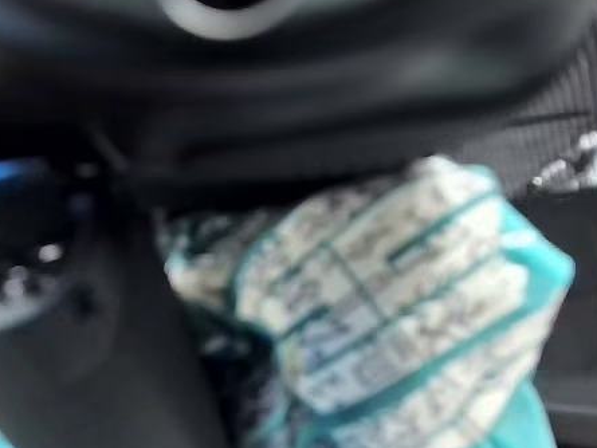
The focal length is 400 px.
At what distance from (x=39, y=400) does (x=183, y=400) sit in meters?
0.03

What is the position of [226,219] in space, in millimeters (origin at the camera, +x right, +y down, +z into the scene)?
(-15, -1, 85)

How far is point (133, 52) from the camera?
50mm

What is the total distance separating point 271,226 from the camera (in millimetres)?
85

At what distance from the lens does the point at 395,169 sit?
0.261ft

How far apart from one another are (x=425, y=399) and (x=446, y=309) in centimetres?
2.1

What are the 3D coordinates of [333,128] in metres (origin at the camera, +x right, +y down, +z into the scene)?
(0.005, -0.014, 0.065)

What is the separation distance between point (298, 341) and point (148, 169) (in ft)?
0.16

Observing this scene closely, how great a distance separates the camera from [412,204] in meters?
0.08

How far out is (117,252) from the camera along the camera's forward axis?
0.215 feet

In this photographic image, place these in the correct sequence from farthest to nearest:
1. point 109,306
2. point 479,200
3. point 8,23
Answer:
point 479,200 → point 109,306 → point 8,23

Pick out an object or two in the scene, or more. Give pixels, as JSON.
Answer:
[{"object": "bunched teal cloth", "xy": [409, 345]}]

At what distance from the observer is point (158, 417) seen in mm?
77

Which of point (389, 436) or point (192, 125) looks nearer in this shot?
point (192, 125)

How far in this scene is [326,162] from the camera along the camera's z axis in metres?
0.07

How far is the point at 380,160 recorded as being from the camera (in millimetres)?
74

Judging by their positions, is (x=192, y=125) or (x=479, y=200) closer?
(x=192, y=125)
